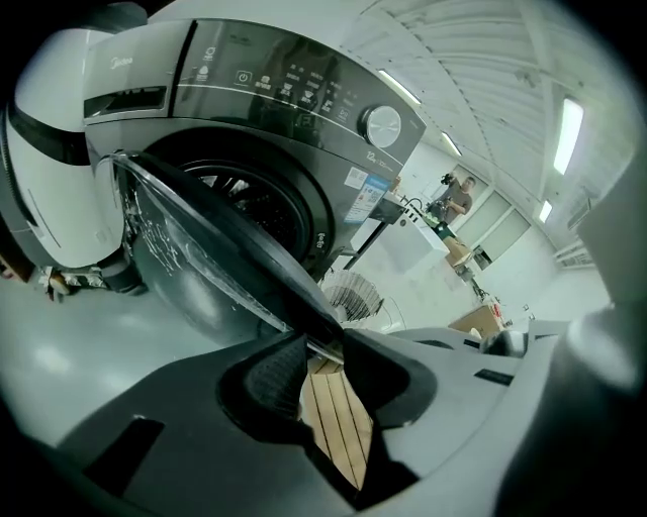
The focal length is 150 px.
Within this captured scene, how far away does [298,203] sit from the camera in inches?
11.12

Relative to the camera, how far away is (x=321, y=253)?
43.2 centimetres

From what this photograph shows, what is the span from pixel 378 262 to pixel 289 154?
2077mm

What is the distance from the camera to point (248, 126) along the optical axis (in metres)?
0.159

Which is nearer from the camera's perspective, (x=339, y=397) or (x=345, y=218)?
(x=345, y=218)

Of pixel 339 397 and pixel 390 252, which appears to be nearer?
pixel 339 397

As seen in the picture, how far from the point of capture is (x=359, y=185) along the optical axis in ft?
0.940

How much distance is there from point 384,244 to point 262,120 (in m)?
2.517

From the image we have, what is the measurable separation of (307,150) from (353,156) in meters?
0.080

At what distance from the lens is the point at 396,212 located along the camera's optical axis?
99.5 centimetres

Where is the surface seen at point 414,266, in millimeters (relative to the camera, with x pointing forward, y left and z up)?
(2074, -1330, -160)

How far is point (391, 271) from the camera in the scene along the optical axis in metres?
2.108

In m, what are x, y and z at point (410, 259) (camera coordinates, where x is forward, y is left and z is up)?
(2.104, -1.278, -0.056)

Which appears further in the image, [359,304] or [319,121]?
[359,304]

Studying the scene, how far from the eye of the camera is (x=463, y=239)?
3.778 m

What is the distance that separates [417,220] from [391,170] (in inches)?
88.47

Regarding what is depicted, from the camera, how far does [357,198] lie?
311 mm
